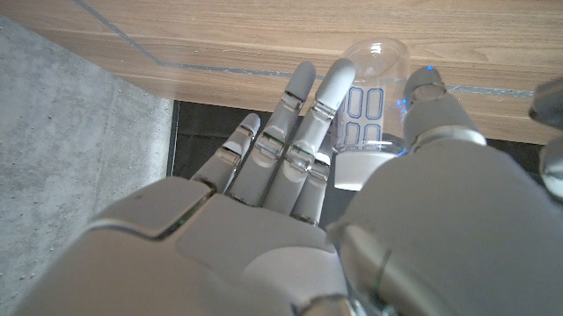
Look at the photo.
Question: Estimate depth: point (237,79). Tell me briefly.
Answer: The image puts point (237,79) at a depth of 45.5cm.

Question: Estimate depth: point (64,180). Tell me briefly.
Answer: The image puts point (64,180) at a depth of 48.0cm.

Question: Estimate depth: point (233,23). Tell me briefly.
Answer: The image puts point (233,23) at a depth of 28.1cm.

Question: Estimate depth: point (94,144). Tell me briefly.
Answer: The image puts point (94,144) at a depth of 53.4cm.

